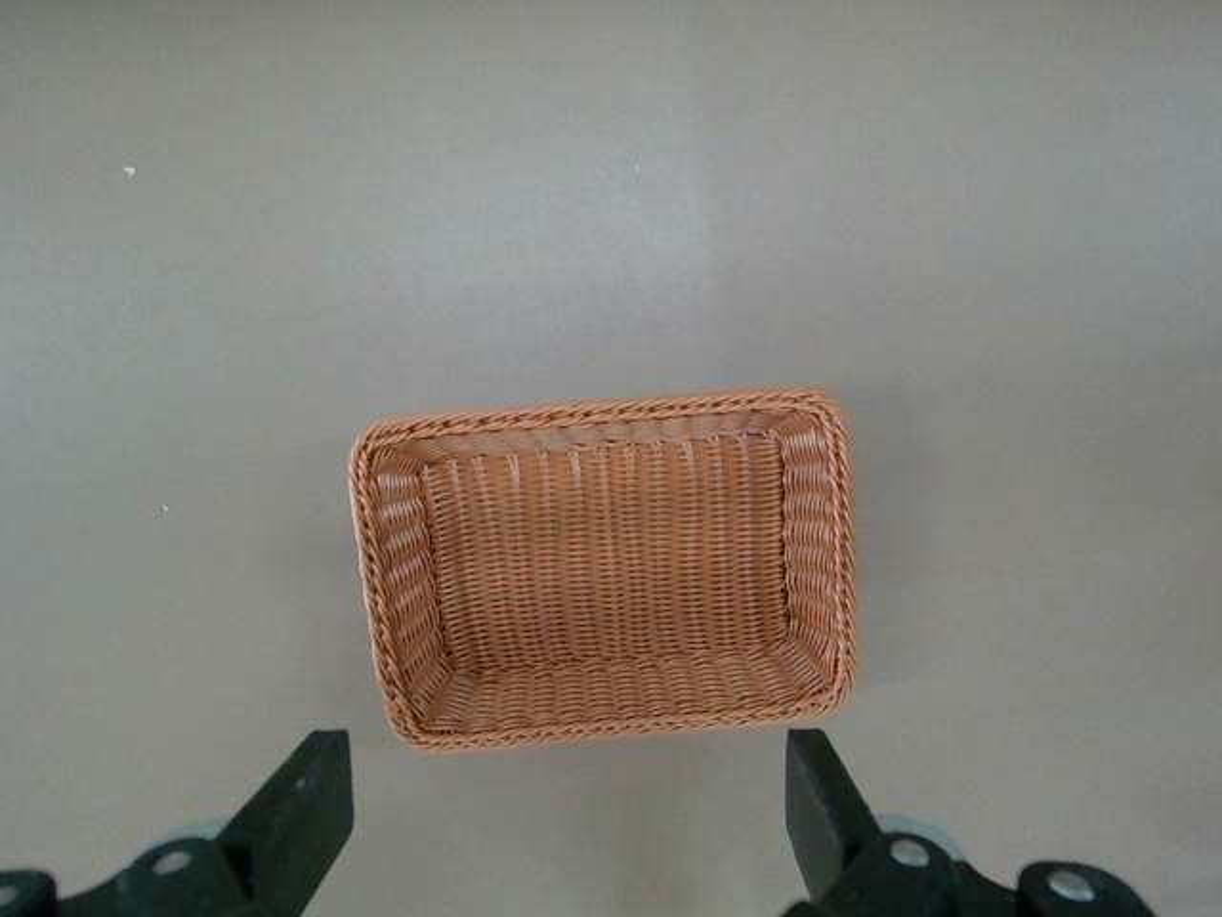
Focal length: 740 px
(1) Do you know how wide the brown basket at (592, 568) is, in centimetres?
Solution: 24.2 centimetres.
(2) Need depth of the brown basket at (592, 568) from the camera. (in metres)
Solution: 0.577 metres.
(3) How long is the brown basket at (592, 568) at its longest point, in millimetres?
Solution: 342 millimetres.
